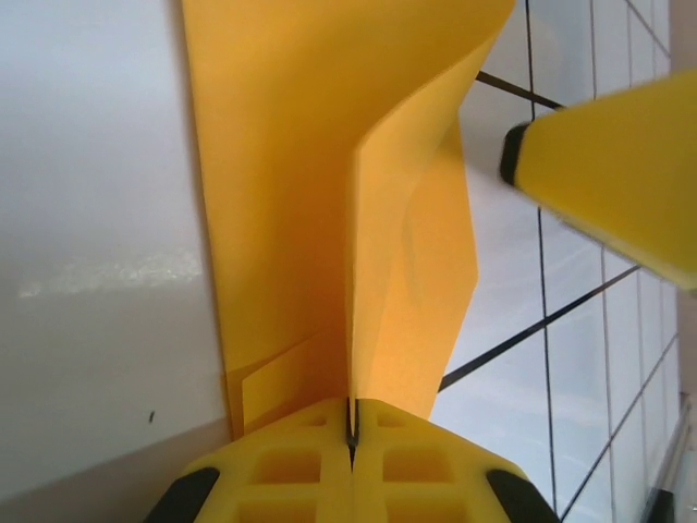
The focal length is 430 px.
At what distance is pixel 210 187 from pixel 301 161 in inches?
0.88

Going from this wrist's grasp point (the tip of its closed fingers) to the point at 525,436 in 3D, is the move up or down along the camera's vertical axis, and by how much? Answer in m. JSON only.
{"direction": "down", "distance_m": 0.038}

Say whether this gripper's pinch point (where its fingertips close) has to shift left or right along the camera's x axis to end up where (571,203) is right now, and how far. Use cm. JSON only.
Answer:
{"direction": "right", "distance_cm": 3.8}

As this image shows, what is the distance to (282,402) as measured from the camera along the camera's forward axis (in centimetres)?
9.0

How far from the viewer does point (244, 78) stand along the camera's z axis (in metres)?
0.08

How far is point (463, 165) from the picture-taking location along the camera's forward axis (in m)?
0.14

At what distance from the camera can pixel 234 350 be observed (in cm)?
8.2

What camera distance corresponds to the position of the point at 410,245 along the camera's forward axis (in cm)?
12.1

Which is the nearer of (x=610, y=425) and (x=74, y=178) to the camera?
(x=74, y=178)

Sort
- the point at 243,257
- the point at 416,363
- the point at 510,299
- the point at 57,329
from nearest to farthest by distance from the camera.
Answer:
the point at 57,329 < the point at 243,257 < the point at 416,363 < the point at 510,299

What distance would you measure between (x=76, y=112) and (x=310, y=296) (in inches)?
2.13

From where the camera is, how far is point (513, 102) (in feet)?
0.57

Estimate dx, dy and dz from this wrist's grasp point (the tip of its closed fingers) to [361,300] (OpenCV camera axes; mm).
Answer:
(2, -26, 7)

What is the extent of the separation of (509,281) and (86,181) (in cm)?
14.8

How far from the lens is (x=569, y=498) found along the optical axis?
8.56 inches

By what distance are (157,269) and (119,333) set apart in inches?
0.46

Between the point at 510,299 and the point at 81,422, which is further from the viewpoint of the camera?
the point at 510,299

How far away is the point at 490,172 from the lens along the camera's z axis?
158 mm

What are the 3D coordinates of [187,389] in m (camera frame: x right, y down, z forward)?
(-0.028, 0.022, 0.075)

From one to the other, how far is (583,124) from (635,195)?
1.6cm

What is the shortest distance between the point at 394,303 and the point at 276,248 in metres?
0.04

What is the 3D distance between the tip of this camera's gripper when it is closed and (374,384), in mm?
17

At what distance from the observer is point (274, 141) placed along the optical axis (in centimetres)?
8.8

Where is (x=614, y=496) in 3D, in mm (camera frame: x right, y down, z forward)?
(177, 153, 281)

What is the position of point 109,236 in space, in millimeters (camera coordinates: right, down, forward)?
(-37, -4, 67)

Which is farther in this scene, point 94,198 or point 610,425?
point 610,425

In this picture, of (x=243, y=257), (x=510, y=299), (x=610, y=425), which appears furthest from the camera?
(x=610, y=425)
